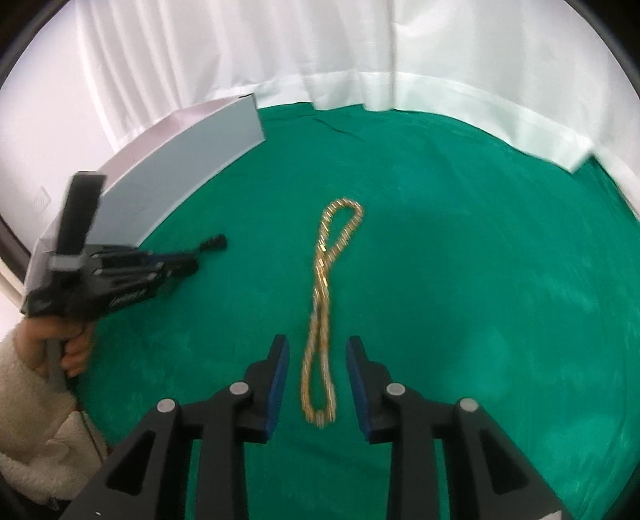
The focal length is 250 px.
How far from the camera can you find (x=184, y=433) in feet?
0.199

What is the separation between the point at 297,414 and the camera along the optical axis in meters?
0.152

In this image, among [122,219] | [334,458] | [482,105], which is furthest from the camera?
[482,105]

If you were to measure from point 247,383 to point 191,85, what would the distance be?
2.631 feet

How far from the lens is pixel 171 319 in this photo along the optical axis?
21.5 cm

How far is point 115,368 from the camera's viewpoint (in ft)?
0.615

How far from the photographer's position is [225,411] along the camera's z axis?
0.210 feet

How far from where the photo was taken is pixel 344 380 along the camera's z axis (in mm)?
161

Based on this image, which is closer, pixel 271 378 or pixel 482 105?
pixel 271 378

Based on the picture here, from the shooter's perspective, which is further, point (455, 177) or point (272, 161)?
point (272, 161)

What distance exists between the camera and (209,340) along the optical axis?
0.195 m

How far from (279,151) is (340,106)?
0.230m

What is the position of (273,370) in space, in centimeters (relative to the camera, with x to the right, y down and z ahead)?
(-1.7, 3.6, 8.9)

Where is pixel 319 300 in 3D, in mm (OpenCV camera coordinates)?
(2, 20, 201)

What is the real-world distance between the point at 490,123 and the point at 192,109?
63.1cm

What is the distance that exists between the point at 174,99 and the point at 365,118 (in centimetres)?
65.7

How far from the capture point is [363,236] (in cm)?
23.3
